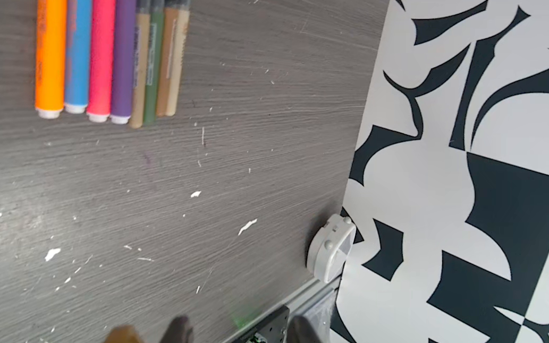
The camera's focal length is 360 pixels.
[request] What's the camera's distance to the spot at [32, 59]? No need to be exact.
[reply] 0.20m
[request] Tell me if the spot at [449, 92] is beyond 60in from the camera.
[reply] no
